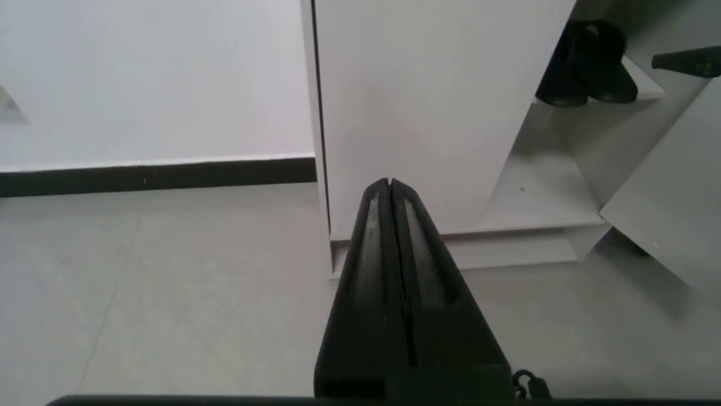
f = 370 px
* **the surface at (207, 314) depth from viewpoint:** 55 centimeters
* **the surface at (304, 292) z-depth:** 57 centimeters
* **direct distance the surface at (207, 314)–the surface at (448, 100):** 45 centimeters
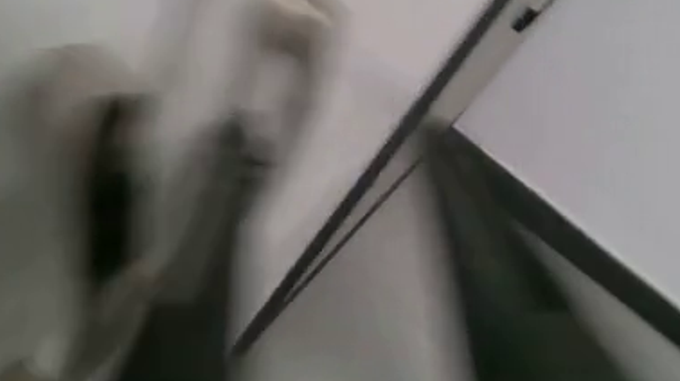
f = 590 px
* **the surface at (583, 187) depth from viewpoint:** 100 centimeters
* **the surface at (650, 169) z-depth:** 89 centimeters
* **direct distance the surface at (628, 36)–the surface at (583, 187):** 28 centimeters
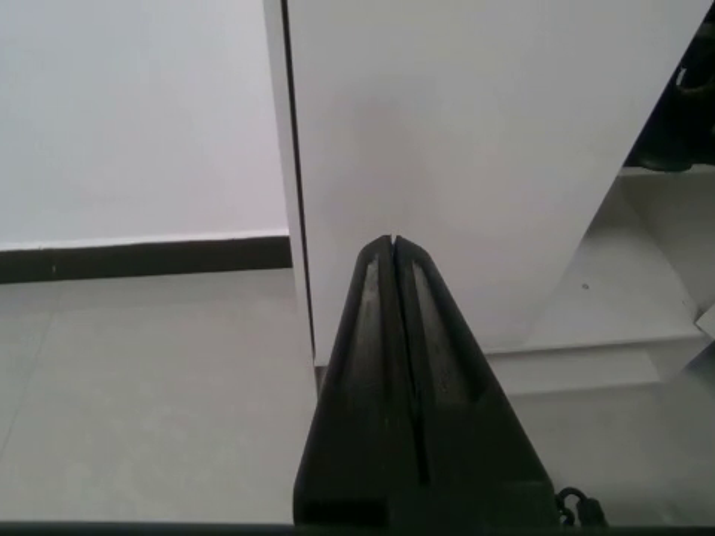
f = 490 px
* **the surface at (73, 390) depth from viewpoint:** 54 centimeters
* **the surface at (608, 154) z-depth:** 29 centimeters
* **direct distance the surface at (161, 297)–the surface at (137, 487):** 23 centimeters
